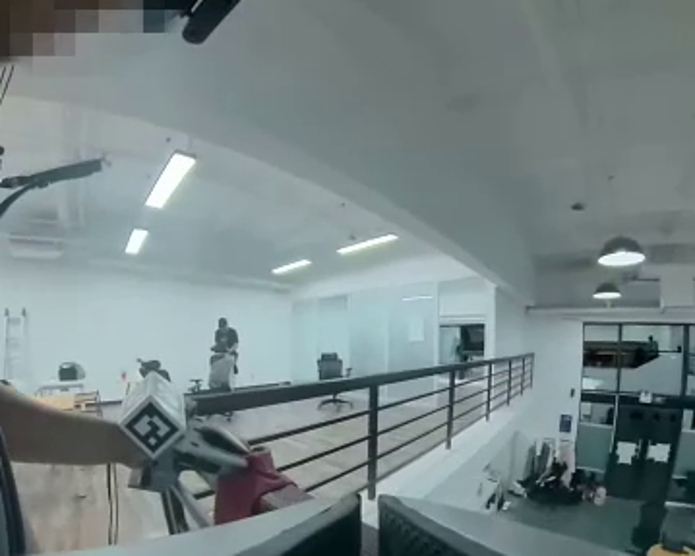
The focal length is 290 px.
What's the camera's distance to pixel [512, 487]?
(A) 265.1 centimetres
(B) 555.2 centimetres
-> (B)
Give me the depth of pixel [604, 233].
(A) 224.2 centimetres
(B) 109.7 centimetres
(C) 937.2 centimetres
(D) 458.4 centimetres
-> (D)
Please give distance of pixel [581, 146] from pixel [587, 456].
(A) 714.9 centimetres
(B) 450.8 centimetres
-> (A)
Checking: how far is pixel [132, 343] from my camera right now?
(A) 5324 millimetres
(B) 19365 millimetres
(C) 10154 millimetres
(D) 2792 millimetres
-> (A)
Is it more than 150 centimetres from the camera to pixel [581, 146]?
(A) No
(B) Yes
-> (B)
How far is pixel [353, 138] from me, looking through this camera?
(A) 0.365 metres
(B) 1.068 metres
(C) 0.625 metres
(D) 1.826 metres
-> (D)
